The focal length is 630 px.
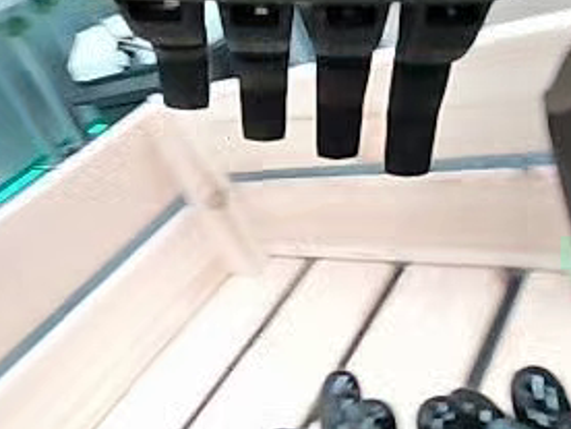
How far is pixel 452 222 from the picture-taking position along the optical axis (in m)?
0.321

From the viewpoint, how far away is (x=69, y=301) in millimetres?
345

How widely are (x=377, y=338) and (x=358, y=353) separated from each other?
1.1cm

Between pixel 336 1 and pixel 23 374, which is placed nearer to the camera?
pixel 336 1

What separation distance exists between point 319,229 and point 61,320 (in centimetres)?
15.2

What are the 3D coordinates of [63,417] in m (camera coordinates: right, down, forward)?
(-0.115, 0.104, 0.330)

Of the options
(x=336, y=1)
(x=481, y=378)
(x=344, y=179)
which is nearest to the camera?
(x=336, y=1)

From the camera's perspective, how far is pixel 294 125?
0.352 m

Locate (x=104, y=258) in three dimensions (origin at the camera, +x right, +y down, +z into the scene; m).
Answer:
(-0.102, 0.024, 0.355)

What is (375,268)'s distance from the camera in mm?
328

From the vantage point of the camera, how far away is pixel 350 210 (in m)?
0.363

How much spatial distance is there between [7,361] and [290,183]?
17.9 centimetres

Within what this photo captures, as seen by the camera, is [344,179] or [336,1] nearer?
[336,1]

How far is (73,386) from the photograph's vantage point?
1.103 feet

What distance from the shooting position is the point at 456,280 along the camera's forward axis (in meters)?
0.296

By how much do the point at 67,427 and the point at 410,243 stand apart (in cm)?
20.1

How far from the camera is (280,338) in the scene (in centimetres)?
32.0

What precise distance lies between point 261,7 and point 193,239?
0.272 meters

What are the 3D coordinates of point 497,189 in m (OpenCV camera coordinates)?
(0.103, -0.013, 0.305)

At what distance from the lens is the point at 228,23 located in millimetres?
140

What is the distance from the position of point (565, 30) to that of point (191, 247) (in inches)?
9.42

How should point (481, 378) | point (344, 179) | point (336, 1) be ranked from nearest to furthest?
point (336, 1) < point (481, 378) < point (344, 179)
